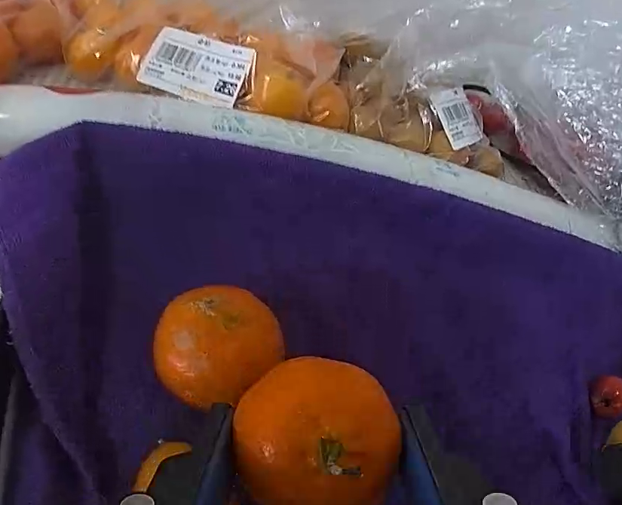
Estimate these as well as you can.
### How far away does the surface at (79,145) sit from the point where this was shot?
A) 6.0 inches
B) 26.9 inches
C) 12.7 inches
A

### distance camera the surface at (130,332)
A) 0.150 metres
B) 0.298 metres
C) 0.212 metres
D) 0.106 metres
A

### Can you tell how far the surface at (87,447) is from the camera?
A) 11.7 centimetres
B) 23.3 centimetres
A

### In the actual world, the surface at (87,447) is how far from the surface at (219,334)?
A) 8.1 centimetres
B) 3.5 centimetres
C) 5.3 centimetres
C

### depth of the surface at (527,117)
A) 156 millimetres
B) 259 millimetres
B

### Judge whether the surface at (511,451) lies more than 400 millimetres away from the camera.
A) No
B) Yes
A

